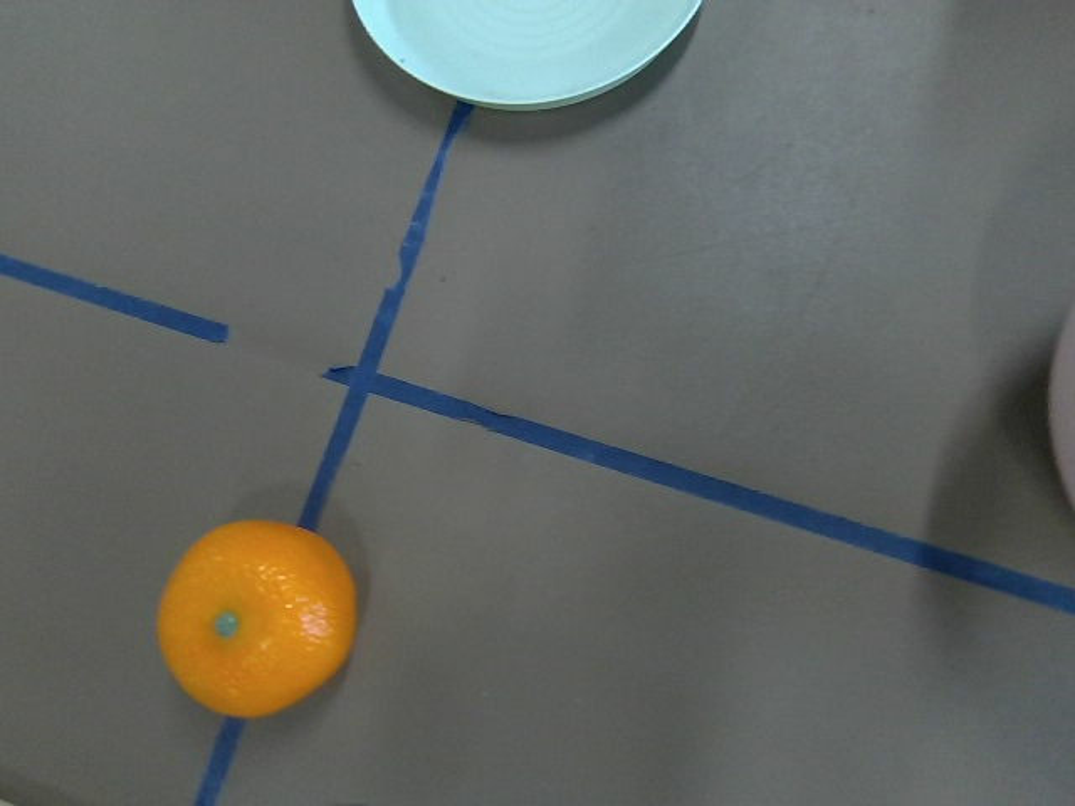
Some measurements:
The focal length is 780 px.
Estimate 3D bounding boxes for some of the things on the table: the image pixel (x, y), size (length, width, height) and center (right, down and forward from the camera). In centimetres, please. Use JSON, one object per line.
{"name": "orange tangerine", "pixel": [254, 617], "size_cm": [7.2, 6.9, 5.6], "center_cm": [-10.8, 8.6, 31.9]}

